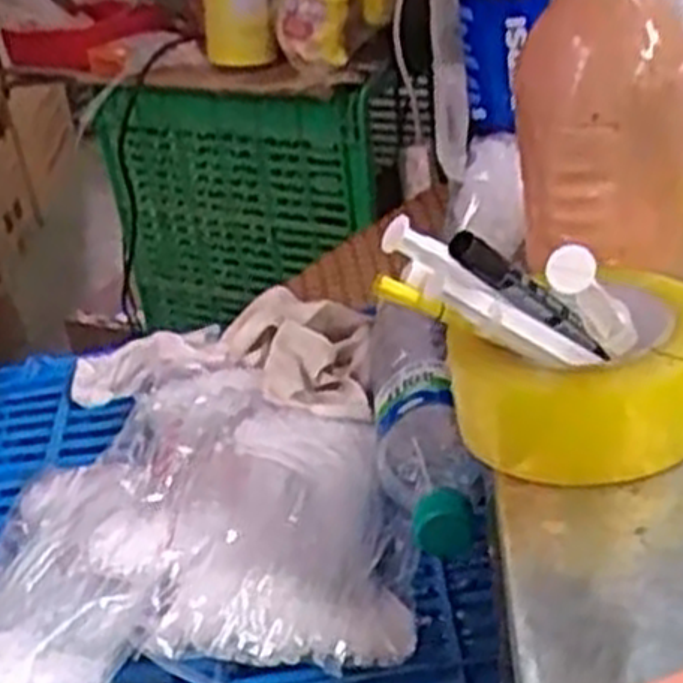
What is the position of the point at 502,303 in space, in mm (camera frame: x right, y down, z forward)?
(69, -16, 501)

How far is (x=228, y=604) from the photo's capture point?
0.575 metres

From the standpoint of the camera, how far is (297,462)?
2.253 ft

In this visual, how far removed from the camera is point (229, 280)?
1667mm

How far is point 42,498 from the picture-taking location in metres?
0.711

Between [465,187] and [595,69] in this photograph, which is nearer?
[595,69]

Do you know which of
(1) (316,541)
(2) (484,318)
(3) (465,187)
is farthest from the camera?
(3) (465,187)

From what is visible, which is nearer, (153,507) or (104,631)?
(104,631)

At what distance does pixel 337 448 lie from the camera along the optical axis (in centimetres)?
69.7

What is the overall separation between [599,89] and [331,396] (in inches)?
10.44

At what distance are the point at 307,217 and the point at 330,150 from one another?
0.101m

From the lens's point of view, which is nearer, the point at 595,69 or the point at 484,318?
the point at 484,318

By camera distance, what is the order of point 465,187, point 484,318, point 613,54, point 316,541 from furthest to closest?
point 465,187 → point 316,541 → point 613,54 → point 484,318

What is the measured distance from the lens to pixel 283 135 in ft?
4.918

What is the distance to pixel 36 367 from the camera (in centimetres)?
89.2

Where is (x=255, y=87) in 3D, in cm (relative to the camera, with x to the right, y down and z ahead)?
(-10.2, -30.8, 150.1)

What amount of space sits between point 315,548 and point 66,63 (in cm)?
113.9

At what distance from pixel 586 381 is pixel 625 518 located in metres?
0.060

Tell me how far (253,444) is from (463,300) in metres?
0.239

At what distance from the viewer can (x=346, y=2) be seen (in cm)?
149.2

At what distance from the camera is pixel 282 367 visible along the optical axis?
2.477 ft

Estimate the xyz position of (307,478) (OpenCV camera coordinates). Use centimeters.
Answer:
(-1.9, 7.9, 67.4)

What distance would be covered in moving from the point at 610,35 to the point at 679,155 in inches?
2.54
